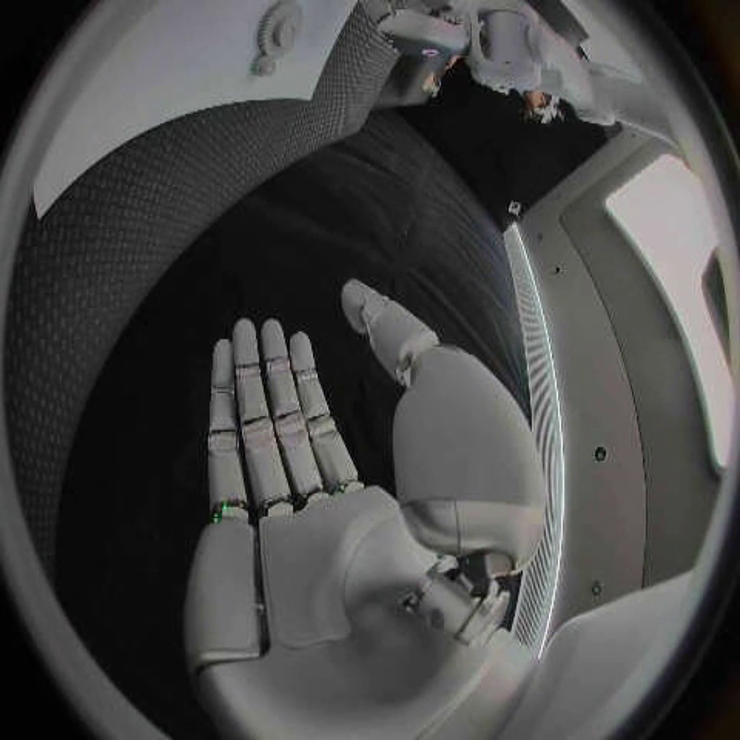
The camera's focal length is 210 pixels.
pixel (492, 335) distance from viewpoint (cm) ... 138
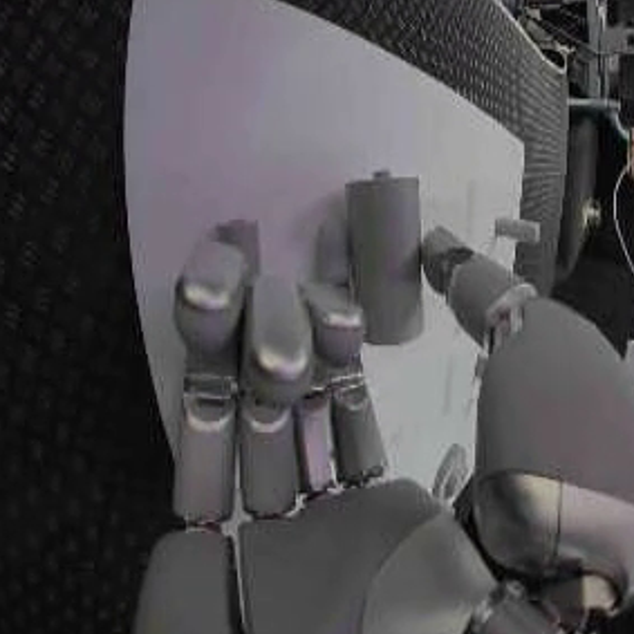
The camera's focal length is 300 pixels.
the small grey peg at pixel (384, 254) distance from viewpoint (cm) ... 12
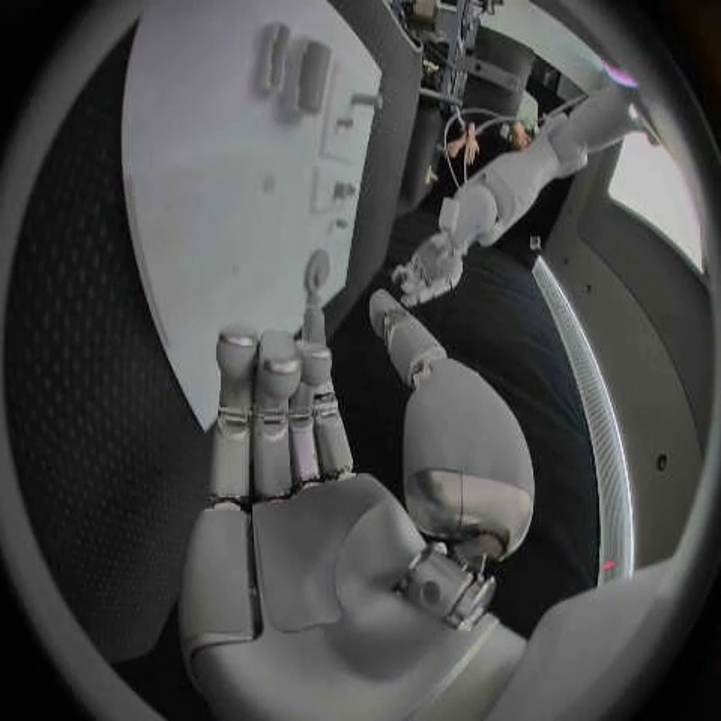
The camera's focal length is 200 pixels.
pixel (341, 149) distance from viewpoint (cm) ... 23
